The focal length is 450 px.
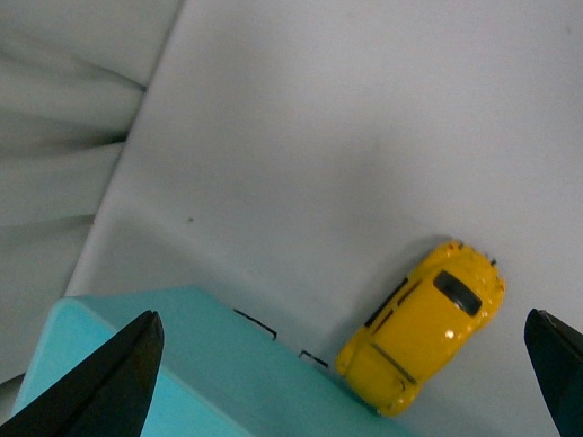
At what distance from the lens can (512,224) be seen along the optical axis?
247mm

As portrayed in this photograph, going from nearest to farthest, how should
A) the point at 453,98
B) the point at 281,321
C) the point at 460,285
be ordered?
the point at 460,285 < the point at 453,98 < the point at 281,321

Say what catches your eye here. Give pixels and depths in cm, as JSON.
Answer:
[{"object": "toy", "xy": [423, 327], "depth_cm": 22.4}, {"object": "box wall", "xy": [219, 394], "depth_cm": 19.7}]

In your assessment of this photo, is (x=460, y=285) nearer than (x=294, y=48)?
Yes

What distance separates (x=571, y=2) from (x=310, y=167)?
0.167 m

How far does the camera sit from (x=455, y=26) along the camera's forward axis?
0.255 meters

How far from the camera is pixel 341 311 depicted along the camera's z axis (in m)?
0.283

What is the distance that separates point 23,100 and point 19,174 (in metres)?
0.042

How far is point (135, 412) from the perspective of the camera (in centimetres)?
8.6

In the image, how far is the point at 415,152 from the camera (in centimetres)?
26.5

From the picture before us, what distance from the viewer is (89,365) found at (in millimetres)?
79

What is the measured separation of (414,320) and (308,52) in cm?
17.6

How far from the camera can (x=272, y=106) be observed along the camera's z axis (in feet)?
0.973

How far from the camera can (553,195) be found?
240 millimetres

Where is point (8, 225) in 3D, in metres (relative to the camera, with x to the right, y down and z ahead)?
(-0.164, 0.004, 0.261)

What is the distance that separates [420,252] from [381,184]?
4.7 cm

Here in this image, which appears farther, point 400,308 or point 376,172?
point 376,172

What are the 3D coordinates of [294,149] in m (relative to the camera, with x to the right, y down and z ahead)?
(0.002, -0.045, 0.292)
